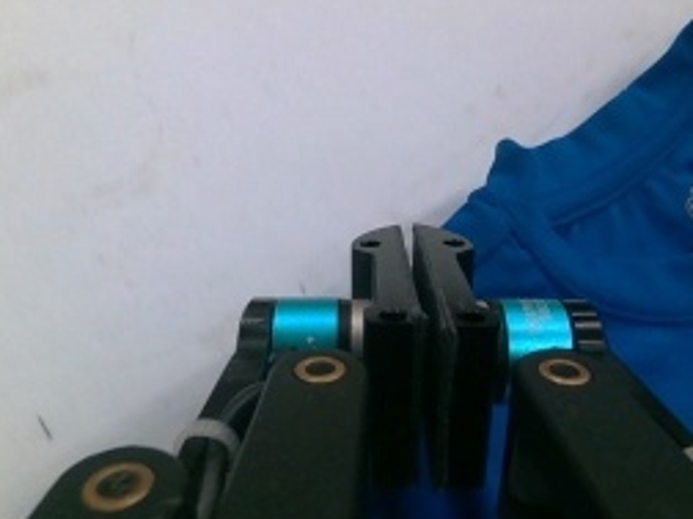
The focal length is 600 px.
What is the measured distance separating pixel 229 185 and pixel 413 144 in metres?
0.060

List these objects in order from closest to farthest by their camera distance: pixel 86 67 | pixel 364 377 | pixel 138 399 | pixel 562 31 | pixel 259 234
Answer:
1. pixel 364 377
2. pixel 138 399
3. pixel 259 234
4. pixel 86 67
5. pixel 562 31

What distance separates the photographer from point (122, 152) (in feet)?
0.566

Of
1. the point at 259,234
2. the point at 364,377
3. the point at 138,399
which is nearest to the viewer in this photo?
the point at 364,377

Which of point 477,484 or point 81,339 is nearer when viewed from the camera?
point 477,484

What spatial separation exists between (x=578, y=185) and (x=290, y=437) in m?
0.142

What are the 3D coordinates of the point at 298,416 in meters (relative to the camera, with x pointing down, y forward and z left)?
(0.017, 0.066, 0.005)

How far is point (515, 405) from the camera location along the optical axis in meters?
0.076

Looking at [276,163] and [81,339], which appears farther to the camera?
[276,163]

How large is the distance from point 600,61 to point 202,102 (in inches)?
6.00

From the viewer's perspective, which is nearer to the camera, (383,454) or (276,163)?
(383,454)

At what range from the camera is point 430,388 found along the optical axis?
9.2 cm

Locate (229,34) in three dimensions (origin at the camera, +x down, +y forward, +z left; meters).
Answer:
(-0.079, 0.210, 0.041)

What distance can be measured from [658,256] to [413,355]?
0.118 metres

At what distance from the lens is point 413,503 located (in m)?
0.103

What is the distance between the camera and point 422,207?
175mm

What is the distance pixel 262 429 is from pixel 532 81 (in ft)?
0.626

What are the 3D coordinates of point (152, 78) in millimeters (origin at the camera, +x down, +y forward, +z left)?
(-58, 192, 62)

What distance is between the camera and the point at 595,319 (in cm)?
8.8

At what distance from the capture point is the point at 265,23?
0.216 meters

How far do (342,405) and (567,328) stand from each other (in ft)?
0.127

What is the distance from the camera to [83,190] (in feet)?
0.535

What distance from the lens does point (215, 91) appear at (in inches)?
7.57
